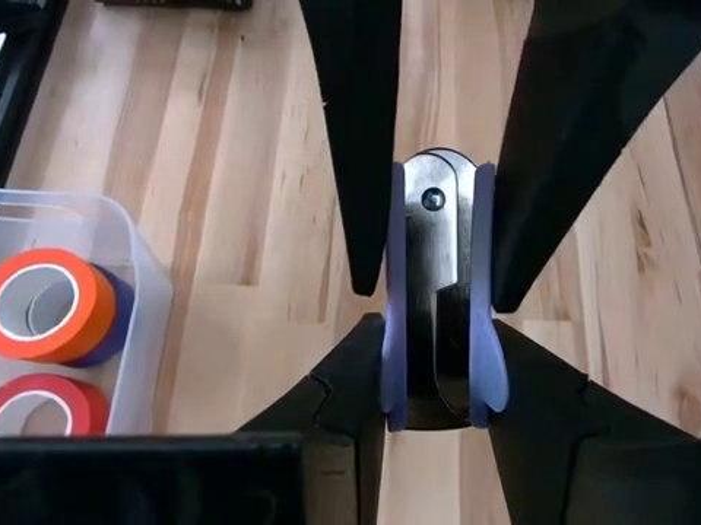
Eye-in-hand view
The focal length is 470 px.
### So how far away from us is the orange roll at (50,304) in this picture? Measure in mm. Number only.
282

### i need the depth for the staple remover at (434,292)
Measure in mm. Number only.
93

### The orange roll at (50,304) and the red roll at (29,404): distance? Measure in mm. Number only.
58

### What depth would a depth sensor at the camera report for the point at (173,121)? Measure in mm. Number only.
375

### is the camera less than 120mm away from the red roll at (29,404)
No

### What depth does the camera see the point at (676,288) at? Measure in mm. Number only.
324

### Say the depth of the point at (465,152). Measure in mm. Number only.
363

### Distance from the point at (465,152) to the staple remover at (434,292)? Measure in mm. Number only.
295

